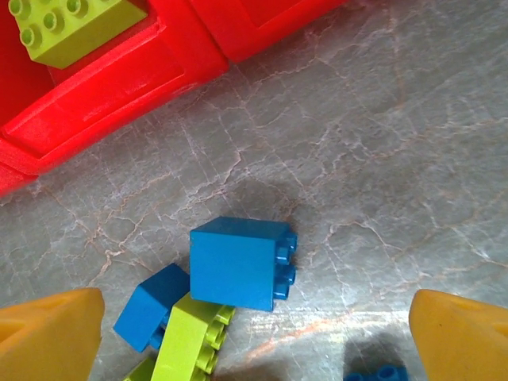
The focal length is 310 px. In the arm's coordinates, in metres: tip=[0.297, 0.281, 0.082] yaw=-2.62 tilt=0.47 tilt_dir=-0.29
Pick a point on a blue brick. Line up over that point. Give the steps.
Blue brick: at (238, 262)
Going straight down, the gripper lands at: (288, 261)
Gap right in the image: about -0.020 m
Gap up in the image: about 0.000 m
Image right, in the arm's axes = (cos(yaw), sin(yaw)) = (cos(-2.62), sin(-2.62)) = (-0.867, -0.498)
Image up, in the arm's axes = (-sin(yaw), cos(yaw)) = (0.498, -0.867)
Move = gap right * image right + gap up * image up = -0.020 * (-0.867, -0.498) + 0.000 * (0.498, -0.867) = (0.017, 0.010) m
New position = tip + move = (0.297, 0.281) + (0.017, 0.010) = (0.314, 0.291) m
Length of the move = sqrt(0.017^2 + 0.010^2) = 0.01972 m
Lined up already (within 0.02 m)? 0.01972 < 0.02, so yes
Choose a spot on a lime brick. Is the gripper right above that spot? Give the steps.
Lime brick: at (186, 341)
Going straight down, the gripper lands at: (288, 261)
Gap right in the image: about -0.046 m
Gap up in the image: about -0.042 m
Image right, in the arm's axes = (cos(yaw), sin(yaw)) = (cos(-2.62), sin(-2.62)) = (-0.867, -0.498)
Image up, in the arm's axes = (-sin(yaw), cos(yaw)) = (0.498, -0.867)
Move = gap right * image right + gap up * image up = -0.046 * (-0.867, -0.498) + (-0.042) * (0.498, -0.867) = (0.019, 0.059) m
New position = tip + move = (0.297, 0.281) + (0.019, 0.059) = (0.316, 0.340) m
Length of the move = sqrt(0.019^2 + 0.059^2) = 0.062 m
Lined up (within 0.02 m)? 0.062 >= 0.02, so no
